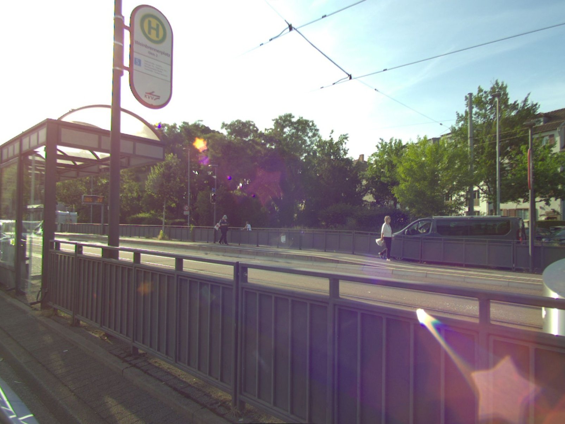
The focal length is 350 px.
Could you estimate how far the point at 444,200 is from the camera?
23.1 meters

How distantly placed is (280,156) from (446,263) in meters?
22.7

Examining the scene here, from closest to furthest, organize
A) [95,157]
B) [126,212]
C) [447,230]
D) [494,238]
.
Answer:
[95,157]
[494,238]
[447,230]
[126,212]

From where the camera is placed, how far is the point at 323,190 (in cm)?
3322

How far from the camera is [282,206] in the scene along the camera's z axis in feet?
116

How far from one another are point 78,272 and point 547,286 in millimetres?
10900

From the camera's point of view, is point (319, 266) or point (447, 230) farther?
point (447, 230)

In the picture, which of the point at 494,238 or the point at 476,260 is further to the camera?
the point at 494,238

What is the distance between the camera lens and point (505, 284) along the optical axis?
8.93m

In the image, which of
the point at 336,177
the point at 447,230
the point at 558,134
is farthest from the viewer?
the point at 558,134

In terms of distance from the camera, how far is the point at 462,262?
12169mm

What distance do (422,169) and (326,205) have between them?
10086 millimetres

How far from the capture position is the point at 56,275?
7.65 meters

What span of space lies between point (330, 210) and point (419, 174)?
301 inches

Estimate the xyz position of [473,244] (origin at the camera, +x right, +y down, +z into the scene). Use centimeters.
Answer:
(645, 106, 1203)

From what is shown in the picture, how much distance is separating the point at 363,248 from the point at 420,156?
14.8 metres

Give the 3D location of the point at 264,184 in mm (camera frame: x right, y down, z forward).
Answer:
(-1634, -2387, 31673)

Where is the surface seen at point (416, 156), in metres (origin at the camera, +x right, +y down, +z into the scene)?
(9.23, -3.74, 24.49)

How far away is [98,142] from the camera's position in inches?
208

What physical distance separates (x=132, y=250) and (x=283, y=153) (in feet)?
53.6

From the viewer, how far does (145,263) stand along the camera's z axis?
13129 mm

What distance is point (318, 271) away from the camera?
11500 mm

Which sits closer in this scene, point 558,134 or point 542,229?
point 542,229
